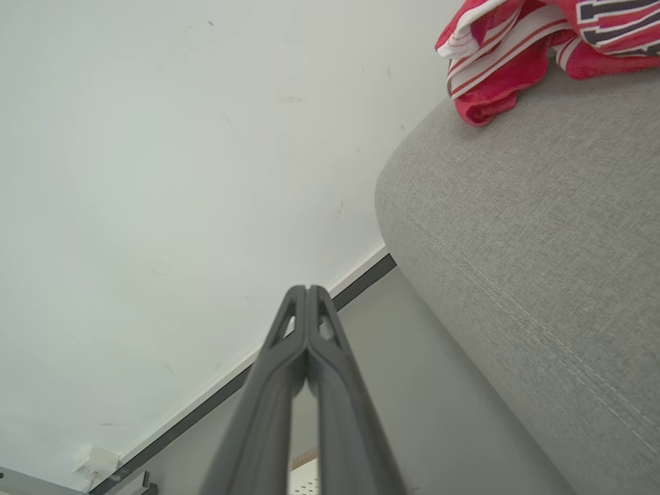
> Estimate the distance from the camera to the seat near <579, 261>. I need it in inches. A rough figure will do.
8
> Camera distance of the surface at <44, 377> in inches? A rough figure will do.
29
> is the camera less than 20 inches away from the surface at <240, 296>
no
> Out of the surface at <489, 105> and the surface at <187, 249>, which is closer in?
surface at <489, 105>
